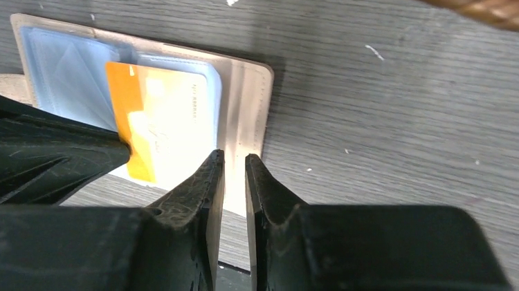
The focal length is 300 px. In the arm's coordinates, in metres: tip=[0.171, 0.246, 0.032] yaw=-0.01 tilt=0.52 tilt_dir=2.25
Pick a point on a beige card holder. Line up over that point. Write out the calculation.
Beige card holder: pixel (245, 74)
Going straight down, the gripper lands at: (245, 141)
Gap right in the picture ≈ 0.000 m
Gap up in the picture ≈ 0.038 m
Picture right, in the arm's axes = (cos(yaw), sin(yaw)) = (cos(-0.01), sin(-0.01)) = (1.000, -0.010)
Picture up, in the arm's axes = (-sin(yaw), cos(yaw)) = (0.010, 1.000)
Move = gap right × picture right + gap up × picture up = 0.000 × (1.000, -0.010) + 0.038 × (0.010, 1.000) = (0.000, 0.038) m
New position = tip + move = (0.171, 0.246) + (0.000, 0.038) = (0.171, 0.284) m
Length of the move = √(0.000² + 0.038²) = 0.038 m
Lined up before the move (within 0.02 m)? 0.038 ≥ 0.02, so no
